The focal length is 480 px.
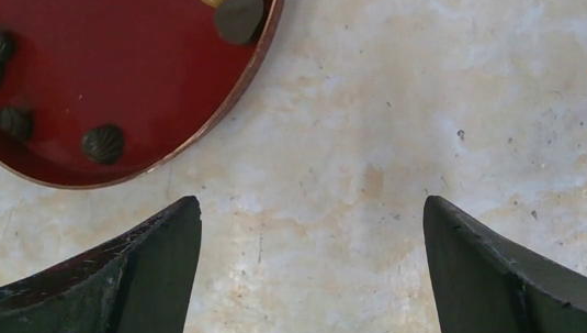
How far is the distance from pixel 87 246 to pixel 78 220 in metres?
0.02

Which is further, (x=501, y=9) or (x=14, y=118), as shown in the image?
(x=14, y=118)

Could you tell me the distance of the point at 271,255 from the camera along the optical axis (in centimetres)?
30.0

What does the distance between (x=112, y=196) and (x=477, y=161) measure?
248mm

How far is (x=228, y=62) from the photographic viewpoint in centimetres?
30.6

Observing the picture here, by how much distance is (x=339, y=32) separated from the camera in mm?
283

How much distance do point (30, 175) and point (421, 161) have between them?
0.27m

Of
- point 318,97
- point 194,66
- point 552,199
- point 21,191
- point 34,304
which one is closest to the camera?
point 34,304

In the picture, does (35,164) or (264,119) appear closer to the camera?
(264,119)

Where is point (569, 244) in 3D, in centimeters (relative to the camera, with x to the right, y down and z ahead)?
(14.3, 4.0, 23.6)

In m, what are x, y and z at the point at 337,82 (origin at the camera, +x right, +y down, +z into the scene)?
(0.027, -0.050, 0.284)

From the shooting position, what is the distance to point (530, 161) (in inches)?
9.58

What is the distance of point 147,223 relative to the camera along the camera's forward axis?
0.12 metres

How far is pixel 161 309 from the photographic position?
0.11m

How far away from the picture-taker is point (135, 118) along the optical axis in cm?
33.5

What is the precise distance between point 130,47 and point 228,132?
0.10 m

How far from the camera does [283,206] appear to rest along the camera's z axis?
297mm
